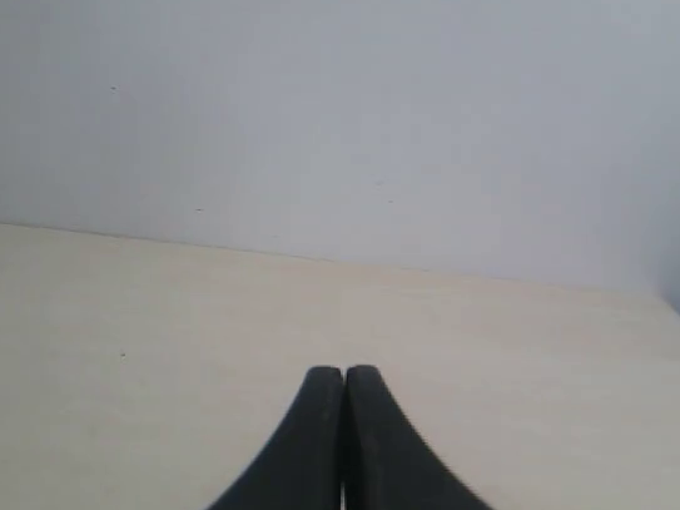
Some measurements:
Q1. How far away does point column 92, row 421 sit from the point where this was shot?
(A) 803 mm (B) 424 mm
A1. (B) 424 mm

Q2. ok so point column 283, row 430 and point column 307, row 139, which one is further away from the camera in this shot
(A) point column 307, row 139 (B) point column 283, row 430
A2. (A) point column 307, row 139

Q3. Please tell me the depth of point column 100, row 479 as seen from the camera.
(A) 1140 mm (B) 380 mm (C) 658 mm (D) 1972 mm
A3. (B) 380 mm

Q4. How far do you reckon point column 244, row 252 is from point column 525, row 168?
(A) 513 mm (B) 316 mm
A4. (B) 316 mm

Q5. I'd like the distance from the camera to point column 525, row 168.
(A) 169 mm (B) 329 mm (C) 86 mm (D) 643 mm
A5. (D) 643 mm

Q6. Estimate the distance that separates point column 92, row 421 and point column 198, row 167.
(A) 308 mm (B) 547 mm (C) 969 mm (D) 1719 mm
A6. (A) 308 mm

